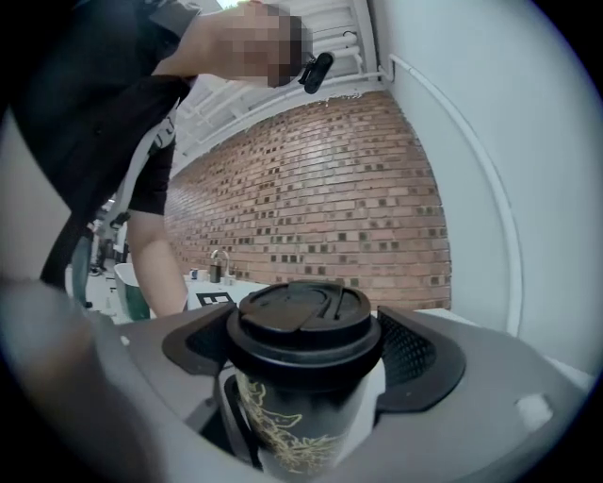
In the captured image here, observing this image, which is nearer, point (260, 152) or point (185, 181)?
point (260, 152)

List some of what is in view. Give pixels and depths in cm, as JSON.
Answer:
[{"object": "lid", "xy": [304, 324], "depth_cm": 7.4}]

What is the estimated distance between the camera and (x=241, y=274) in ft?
3.082

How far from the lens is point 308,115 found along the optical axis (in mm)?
1020

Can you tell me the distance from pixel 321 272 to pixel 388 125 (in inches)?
42.28

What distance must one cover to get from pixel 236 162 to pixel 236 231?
733mm

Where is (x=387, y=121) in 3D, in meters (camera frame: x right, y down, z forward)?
(0.585, -0.829, 0.760)

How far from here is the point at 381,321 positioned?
0.317ft

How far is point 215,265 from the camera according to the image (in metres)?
0.935

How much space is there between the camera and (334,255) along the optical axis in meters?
0.737

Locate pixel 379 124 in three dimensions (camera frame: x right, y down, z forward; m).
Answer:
(0.516, -0.789, 0.777)

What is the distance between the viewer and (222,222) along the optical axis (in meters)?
1.116

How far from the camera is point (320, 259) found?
0.759 metres

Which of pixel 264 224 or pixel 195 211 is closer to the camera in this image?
pixel 264 224

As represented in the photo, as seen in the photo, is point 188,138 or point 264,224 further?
point 188,138

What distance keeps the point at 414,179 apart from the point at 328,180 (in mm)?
498

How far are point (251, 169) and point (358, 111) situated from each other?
3.264 ft

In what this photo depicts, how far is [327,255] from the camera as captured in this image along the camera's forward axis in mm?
751
